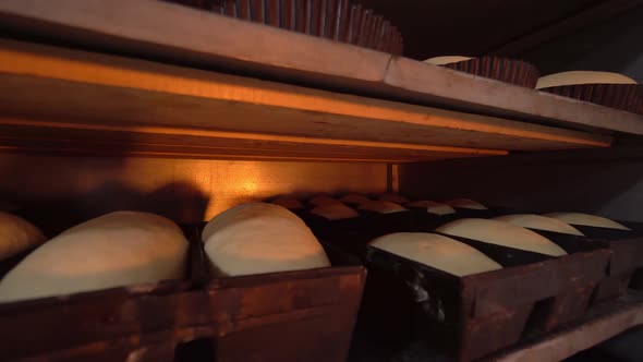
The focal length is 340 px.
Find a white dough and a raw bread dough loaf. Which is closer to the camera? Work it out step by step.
White dough: at (437, 252), depth ≈ 35.4 cm
Raw bread dough loaf: at (501, 236), depth ≈ 41.5 cm
Compare the depths: 35.4 < 41.5
Closer to the camera: white dough
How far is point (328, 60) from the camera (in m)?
0.26
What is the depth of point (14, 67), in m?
0.21
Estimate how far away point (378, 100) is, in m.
0.33
